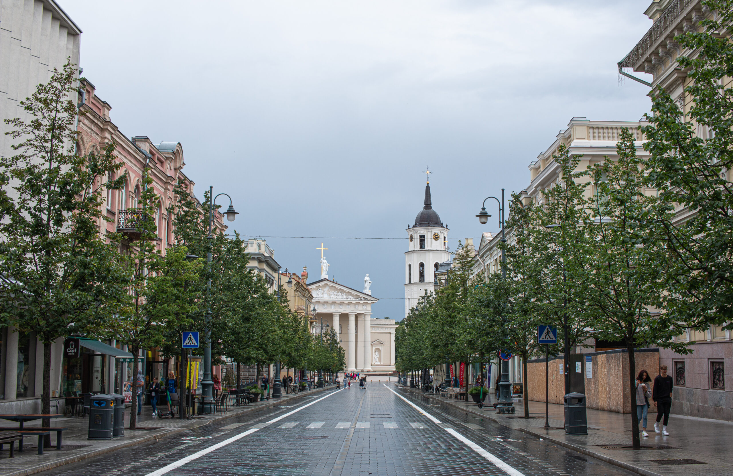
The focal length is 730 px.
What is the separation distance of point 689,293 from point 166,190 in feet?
116

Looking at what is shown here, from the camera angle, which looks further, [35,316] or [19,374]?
[19,374]

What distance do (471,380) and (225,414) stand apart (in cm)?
4318

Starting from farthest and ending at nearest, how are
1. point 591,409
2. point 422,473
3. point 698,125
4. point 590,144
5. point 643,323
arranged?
point 590,144, point 591,409, point 698,125, point 643,323, point 422,473

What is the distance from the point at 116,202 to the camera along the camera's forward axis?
3522cm

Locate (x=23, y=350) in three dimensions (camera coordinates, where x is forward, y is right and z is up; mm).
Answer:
(26453, -12416, -4080)

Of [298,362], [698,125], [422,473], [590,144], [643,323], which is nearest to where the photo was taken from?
[422,473]

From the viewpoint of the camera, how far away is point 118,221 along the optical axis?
35.2 meters

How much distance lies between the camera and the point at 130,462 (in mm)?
13727

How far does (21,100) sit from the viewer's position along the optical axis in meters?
26.4

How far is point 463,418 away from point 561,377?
1090 centimetres

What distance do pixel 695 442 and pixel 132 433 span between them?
1413 centimetres

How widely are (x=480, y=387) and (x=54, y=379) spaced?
19.3m

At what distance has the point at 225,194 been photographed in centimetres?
3169

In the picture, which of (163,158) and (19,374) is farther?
(163,158)

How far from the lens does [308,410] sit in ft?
112

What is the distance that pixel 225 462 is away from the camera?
13594 mm

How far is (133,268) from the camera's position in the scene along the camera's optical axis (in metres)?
19.8

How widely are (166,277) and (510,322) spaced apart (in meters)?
11.8

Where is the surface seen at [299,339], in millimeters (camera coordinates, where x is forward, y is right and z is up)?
(60844, -5616, -8430)

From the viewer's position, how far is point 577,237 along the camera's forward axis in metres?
19.3

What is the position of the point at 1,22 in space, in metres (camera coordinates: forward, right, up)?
(25.44, -12.71, 7.51)

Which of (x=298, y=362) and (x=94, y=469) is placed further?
(x=298, y=362)
